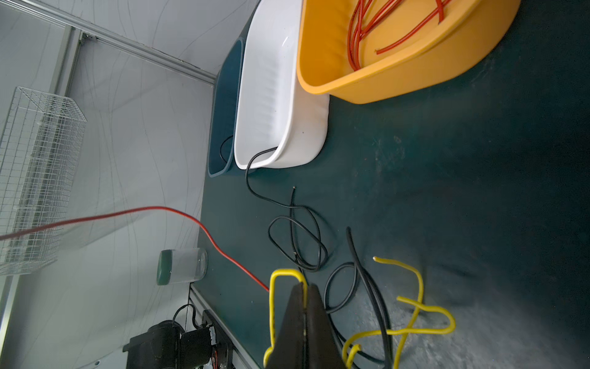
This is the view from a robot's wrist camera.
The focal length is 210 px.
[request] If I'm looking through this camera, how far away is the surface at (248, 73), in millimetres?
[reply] 346 mm
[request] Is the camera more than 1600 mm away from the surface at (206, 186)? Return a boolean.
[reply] False
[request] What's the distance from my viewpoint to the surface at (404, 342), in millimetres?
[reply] 157 mm
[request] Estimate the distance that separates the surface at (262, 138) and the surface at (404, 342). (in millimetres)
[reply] 303 mm
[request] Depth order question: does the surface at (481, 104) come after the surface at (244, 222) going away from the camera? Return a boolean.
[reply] False
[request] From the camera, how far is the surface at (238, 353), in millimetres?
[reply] 376 mm
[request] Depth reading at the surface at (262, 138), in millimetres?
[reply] 352 mm
